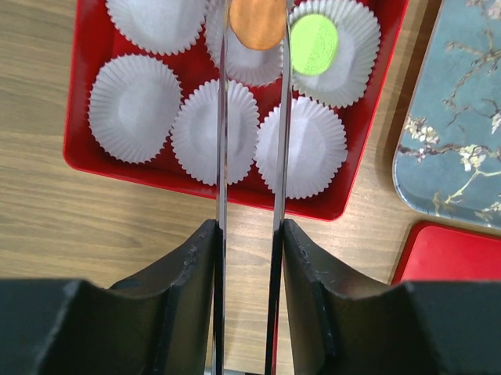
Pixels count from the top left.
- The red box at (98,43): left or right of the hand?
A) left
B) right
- A) left
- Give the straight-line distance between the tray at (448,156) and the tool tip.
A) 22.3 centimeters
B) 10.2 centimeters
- A) 22.3 centimeters
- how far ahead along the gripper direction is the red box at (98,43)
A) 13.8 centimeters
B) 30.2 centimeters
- A) 13.8 centimeters
